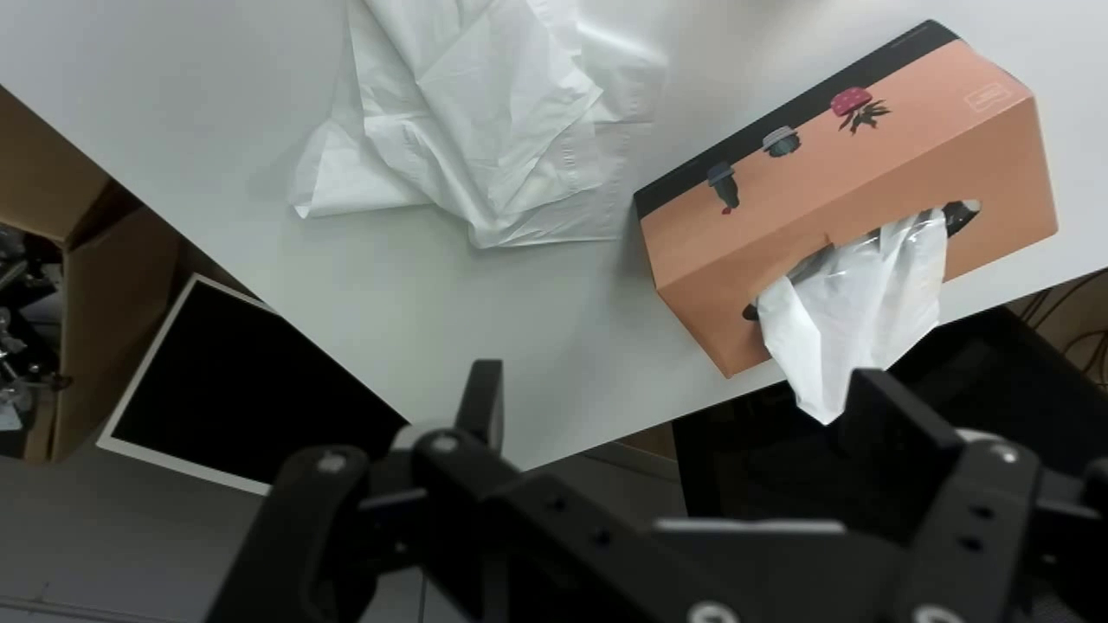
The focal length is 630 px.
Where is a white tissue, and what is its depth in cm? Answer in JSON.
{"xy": [852, 303], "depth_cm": 41.7}
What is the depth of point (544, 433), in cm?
74.5
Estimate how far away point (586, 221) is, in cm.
53.1
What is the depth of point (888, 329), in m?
0.435
